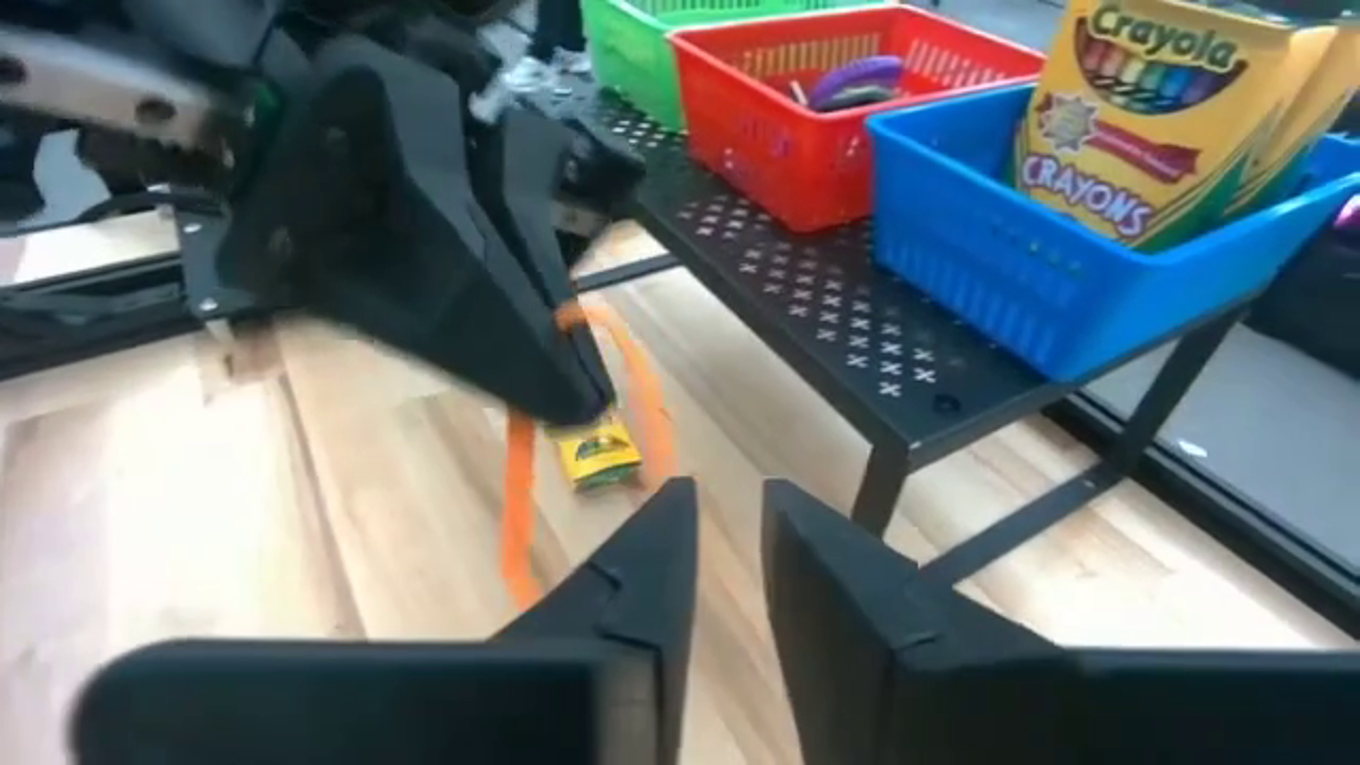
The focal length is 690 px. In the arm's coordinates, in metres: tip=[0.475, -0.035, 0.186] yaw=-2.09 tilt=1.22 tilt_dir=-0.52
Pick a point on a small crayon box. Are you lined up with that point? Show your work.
Small crayon box: at (600, 451)
Spot straight below the gripper: below the picture
Gap right in the picture ≈ -0.047 m
Gap up in the picture ≈ 0.181 m
Picture right, in the arm's axes = (cos(yaw), sin(yaw)) = (cos(-2.09), sin(-2.09)) = (-0.496, -0.868)
Picture up, in the arm's axes = (-sin(yaw), cos(yaw)) = (0.868, -0.496)
Move = gap right × picture right + gap up × picture up = -0.047 × (-0.496, -0.868) + 0.181 × (0.868, -0.496) = (0.180, -0.049) m
Target = tip + move = (0.475, -0.035) + (0.180, -0.049) = (0.655, -0.084) m
Length of the move = √(0.180² + (-0.049)²) = 0.187 m
Lined up (within 0.02 m)? 0.187 ≥ 0.02, so no
